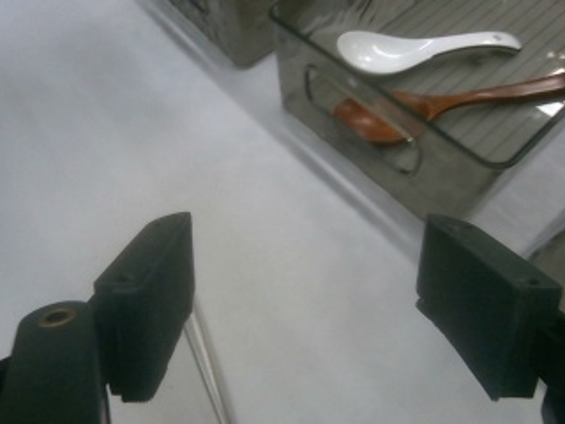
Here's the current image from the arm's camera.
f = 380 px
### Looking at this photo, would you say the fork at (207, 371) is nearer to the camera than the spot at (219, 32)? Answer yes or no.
yes

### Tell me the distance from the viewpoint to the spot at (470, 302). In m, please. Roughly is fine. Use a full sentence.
From the lens, the spot at (470, 302) is about 0.08 metres away.

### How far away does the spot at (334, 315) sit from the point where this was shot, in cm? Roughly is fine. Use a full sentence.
The spot at (334, 315) has a depth from the camera of 21 centimetres.

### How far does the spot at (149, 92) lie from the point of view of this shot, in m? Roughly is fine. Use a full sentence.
The z-distance from the camera to the spot at (149, 92) is 0.30 metres.

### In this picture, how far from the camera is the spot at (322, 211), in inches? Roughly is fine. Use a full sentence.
The spot at (322, 211) lies at roughly 10 inches from the camera.

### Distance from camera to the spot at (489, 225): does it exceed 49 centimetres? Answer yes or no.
no

